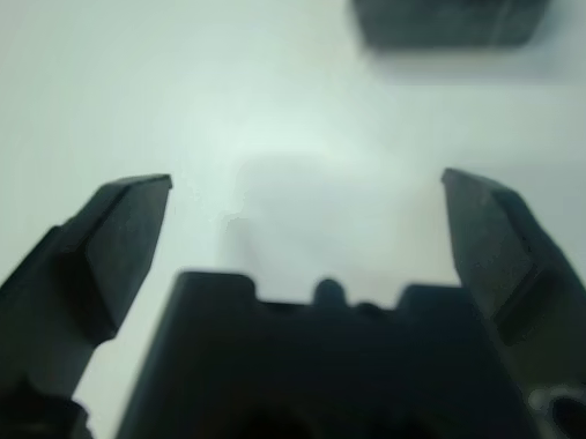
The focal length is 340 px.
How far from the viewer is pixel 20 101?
16.7 cm

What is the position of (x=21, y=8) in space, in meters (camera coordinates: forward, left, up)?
(0.170, 0.136, 0.106)

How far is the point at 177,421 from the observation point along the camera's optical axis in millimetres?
41

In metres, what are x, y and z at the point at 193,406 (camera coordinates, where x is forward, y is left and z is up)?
(0.042, 0.012, -0.023)

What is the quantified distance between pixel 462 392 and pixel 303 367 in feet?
0.070

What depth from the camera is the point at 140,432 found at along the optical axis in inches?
1.57

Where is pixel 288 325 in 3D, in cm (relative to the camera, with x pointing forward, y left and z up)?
(5.2, 0.1, -1.6)

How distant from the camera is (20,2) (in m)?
0.170

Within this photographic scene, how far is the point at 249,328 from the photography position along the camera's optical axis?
0.167ft

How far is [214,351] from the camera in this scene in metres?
0.048

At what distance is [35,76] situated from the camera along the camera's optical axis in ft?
0.542

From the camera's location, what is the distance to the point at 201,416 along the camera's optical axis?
4.1 centimetres

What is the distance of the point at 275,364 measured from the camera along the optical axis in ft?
0.153
